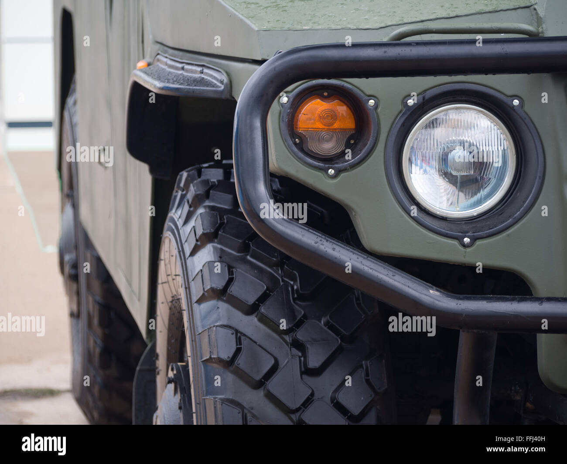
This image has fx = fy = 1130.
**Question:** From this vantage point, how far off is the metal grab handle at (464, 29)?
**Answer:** 171.2 cm

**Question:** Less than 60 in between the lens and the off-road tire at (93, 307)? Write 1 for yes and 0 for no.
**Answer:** 0

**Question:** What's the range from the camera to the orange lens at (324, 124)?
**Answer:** 171.3 cm

